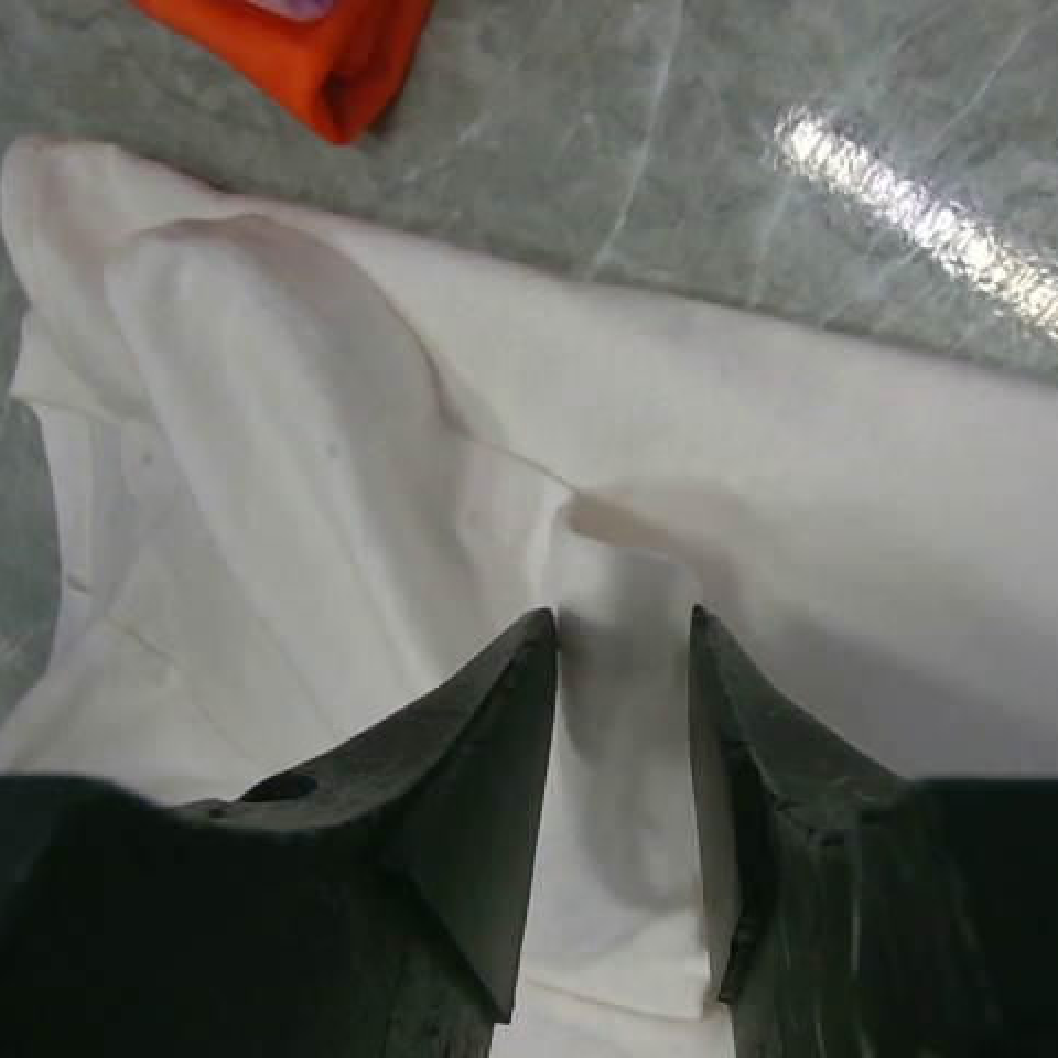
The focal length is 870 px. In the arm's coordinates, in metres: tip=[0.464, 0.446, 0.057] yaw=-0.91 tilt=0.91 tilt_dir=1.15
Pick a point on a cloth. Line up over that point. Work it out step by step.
Cloth: at (347, 441)
Going straight down, the gripper lands at: (643, 623)
Offset right in the picture ≈ -0.062 m
Offset up in the picture ≈ 0.031 m
Picture right, in the arm's axes = (cos(yaw), sin(yaw)) = (cos(-0.91), sin(-0.91)) = (0.614, -0.790)
Picture up, in the arm's axes = (-sin(yaw), cos(yaw)) = (0.790, 0.614)
Move = offset right × picture right + offset up × picture up = -0.062 × (0.614, -0.790) + 0.031 × (0.790, 0.614) = (-0.014, 0.068) m
Goal = tip + move = (0.464, 0.446) + (-0.014, 0.068) = (0.450, 0.514) m
Length of the move = √((-0.014)² + 0.068²) = 0.069 m
Already lined up (within 0.02 m)? 0.069 ≥ 0.02, so no
